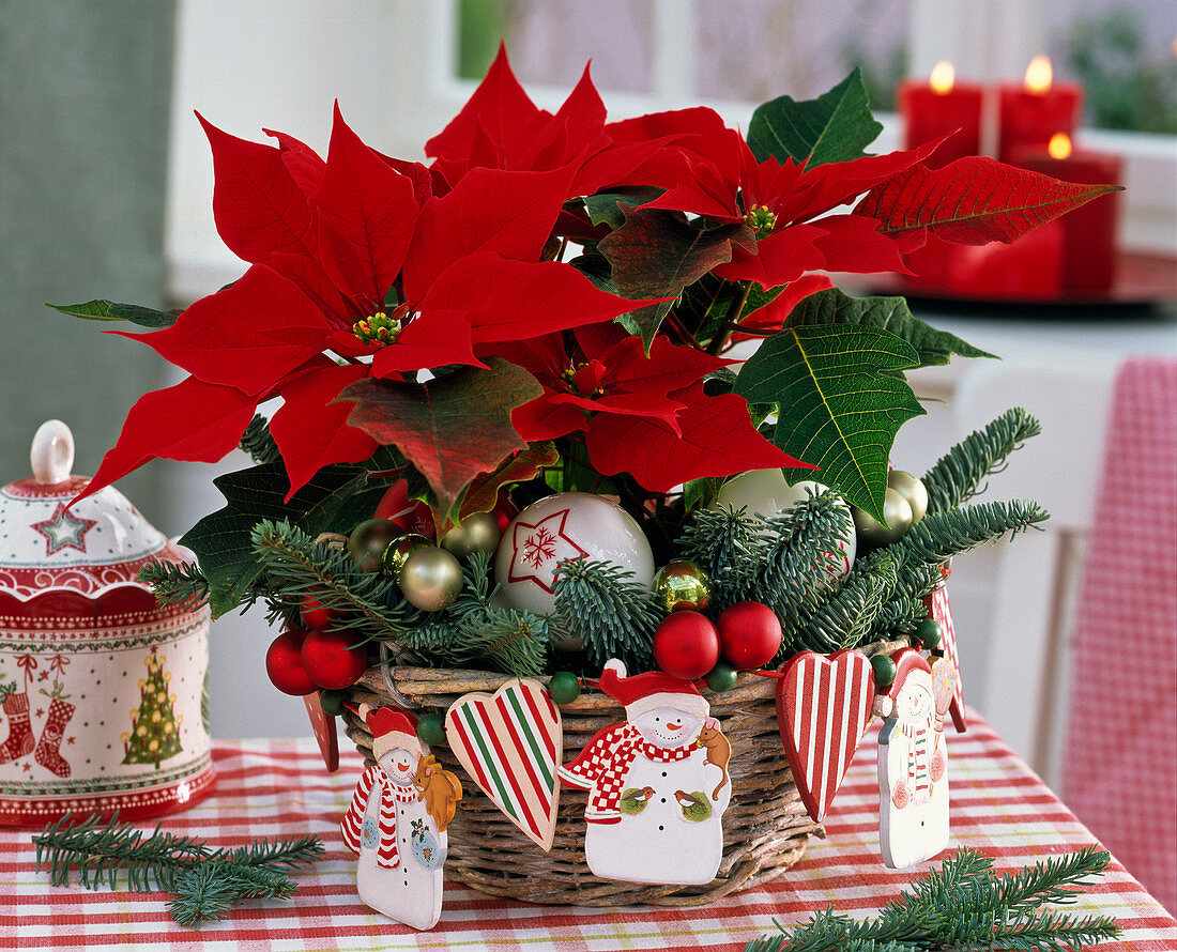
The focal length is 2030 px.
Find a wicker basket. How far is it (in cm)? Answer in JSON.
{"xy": [565, 871], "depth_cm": 87.7}
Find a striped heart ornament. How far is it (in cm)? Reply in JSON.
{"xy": [513, 752], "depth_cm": 82.8}
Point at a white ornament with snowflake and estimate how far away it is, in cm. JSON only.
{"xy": [563, 542], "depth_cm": 84.2}
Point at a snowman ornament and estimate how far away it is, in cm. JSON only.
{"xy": [654, 784], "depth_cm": 83.8}
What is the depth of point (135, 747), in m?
0.968
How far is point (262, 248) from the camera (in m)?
0.872
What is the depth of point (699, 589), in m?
0.840
